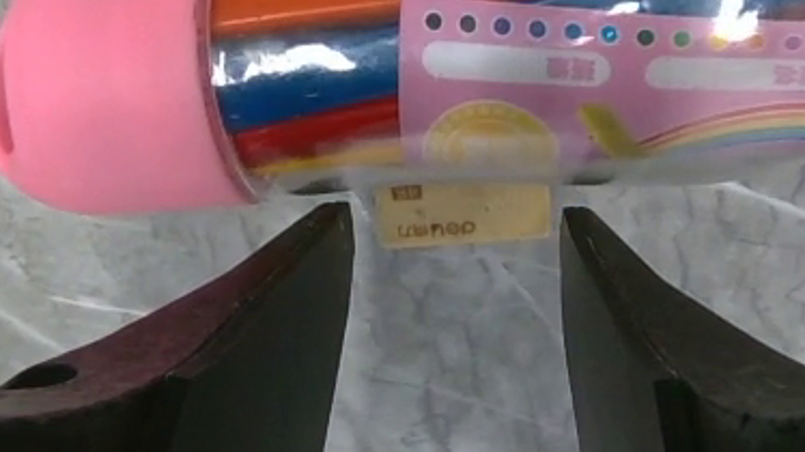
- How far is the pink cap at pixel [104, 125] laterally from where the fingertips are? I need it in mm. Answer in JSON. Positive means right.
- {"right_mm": -46}
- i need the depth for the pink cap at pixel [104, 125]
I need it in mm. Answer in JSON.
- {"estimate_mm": 115}
